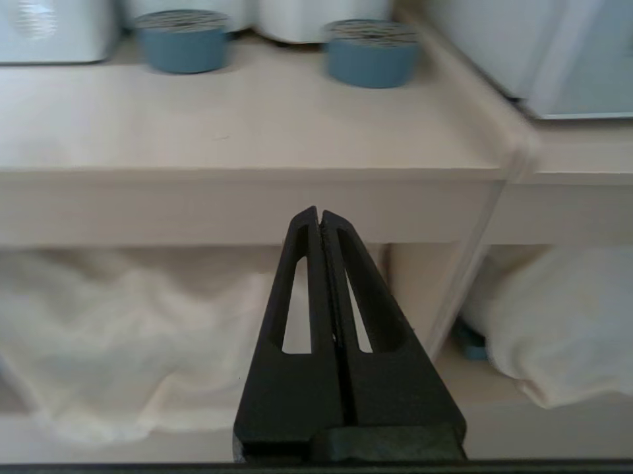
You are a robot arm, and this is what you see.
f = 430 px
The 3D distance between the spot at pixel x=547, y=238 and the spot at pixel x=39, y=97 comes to 0.605 metres.
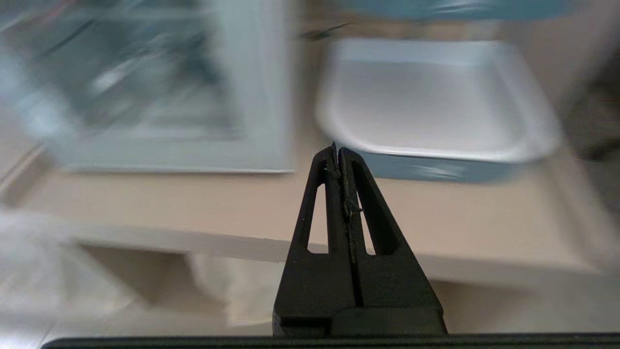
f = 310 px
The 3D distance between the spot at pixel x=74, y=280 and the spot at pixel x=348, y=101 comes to 0.873 metres.
